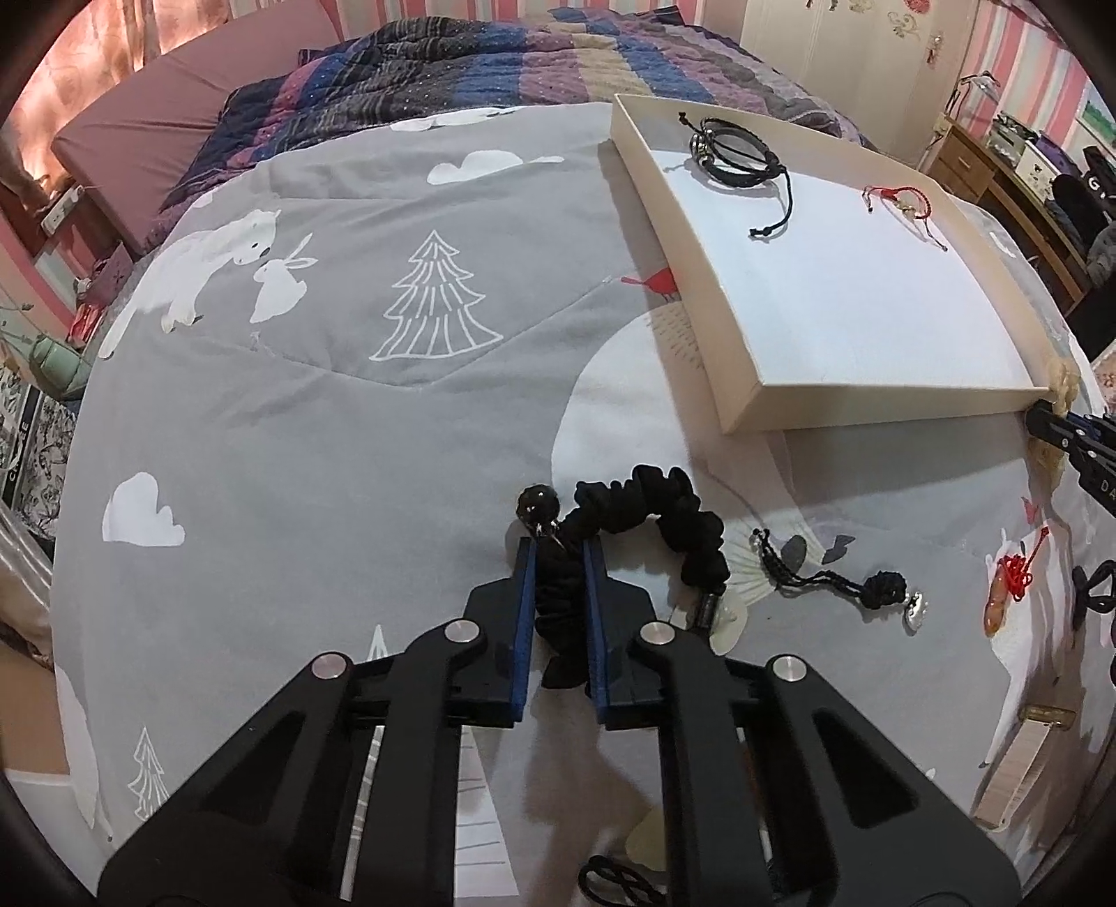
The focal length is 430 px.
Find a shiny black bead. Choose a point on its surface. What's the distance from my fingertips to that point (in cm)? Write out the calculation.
Where the fingertips would meet: pixel (556, 557), depth ≈ 13.1 cm
Shiny black bead: pixel (536, 508), depth ≈ 12.5 cm
Ahead = object depth − fingertip depth = 12.5 − 13.1 = -0.6 cm
Right of the fingertips ≈ -0.6 cm
Down from the fingertips ≈ -1.6 cm
Total distance = √(ahead² + right² + down²) = √((-0.6)² + (-0.6)² + (-1.6)²) = 1.8 cm
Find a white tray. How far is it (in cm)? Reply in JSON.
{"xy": [842, 319], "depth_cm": 17.4}
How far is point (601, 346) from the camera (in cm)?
16.1
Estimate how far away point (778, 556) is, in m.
0.128
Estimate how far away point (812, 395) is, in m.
0.122
